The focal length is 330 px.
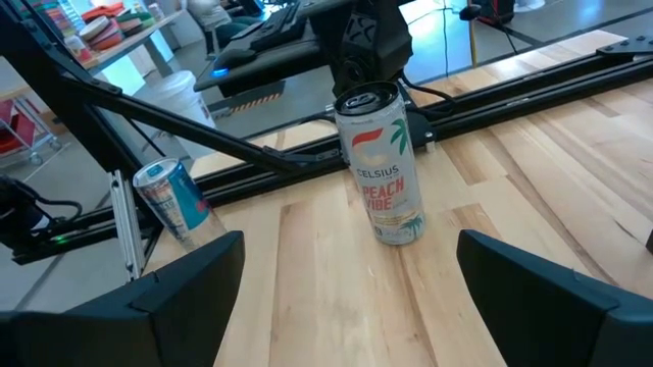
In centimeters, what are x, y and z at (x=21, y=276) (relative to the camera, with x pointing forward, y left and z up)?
(210.2, 192.4, -58.5)

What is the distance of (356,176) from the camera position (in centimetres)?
29.8

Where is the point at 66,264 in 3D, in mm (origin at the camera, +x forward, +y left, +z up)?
(2056, 1603, -496)

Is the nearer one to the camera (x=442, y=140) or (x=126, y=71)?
(x=442, y=140)

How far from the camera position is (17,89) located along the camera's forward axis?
1.620m

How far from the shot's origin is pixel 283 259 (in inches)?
14.86

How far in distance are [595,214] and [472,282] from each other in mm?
282

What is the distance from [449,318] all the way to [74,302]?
2.098 m

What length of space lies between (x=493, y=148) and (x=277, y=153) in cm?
28.2

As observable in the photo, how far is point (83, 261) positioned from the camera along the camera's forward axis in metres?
2.017

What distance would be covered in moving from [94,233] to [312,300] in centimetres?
41.3

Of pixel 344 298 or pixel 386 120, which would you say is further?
pixel 344 298

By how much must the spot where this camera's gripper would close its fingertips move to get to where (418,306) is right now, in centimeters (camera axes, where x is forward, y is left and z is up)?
(17.5, -7.2, -8.6)

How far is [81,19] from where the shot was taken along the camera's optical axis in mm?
2104

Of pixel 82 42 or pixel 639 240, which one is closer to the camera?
pixel 639 240

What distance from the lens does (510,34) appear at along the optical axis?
2.696 meters

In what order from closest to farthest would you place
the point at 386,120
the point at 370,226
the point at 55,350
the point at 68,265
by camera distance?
the point at 55,350, the point at 386,120, the point at 370,226, the point at 68,265

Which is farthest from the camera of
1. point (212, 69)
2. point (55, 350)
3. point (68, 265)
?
point (68, 265)

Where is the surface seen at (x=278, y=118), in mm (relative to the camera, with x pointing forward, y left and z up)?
(2700, 367, 542)

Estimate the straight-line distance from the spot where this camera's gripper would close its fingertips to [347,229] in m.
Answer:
0.275

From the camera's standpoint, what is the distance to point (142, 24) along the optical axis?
2.273 metres

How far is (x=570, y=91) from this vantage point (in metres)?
0.425

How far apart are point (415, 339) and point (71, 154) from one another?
15.538ft

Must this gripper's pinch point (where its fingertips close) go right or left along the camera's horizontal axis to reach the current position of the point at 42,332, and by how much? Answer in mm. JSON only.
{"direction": "left", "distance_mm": 44}

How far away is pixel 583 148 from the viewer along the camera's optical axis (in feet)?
1.187

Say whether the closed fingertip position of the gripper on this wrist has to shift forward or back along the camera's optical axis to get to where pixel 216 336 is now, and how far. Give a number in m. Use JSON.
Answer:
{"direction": "back", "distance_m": 0.023}

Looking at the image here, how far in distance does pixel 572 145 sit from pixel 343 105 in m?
0.283
